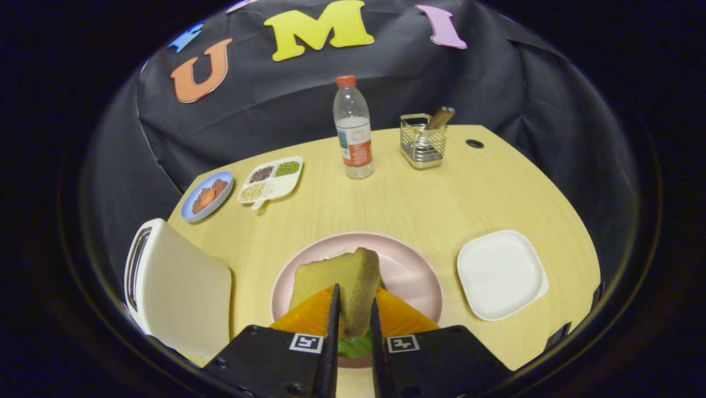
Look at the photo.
distance from camera to the bread slice at pixel (360, 282)	11.9 cm
distance from camera to the spot at pixel (318, 340)	5.9 cm
distance from camera to the spot at pixel (421, 190)	34.4 cm
distance from camera to the spot at pixel (386, 145)	50.8 cm
